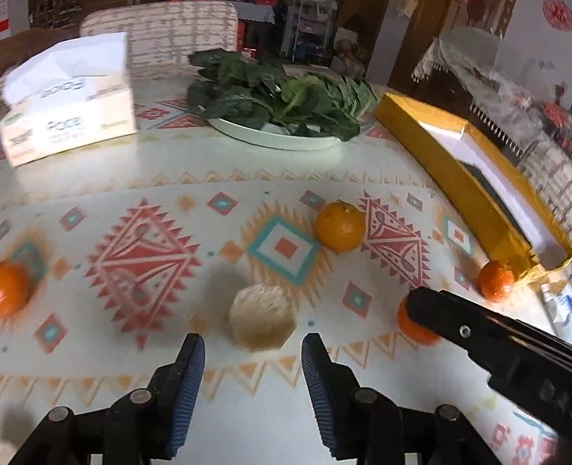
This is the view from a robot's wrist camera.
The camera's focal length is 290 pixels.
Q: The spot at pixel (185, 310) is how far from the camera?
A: It's about 139 millimetres away.
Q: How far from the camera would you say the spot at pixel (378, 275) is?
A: Approximately 185 millimetres.
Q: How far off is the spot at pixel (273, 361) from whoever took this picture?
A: Depth: 132 millimetres.
